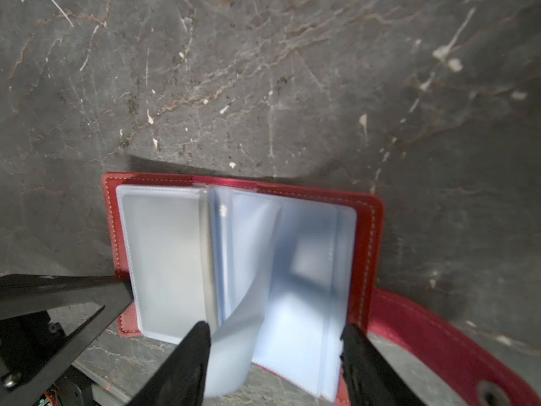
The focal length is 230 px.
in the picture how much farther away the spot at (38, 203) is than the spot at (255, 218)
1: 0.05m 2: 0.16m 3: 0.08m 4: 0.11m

4: 0.11m

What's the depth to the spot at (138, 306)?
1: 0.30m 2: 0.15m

2: 0.15m

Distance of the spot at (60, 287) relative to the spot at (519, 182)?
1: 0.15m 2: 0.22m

2: 0.22m

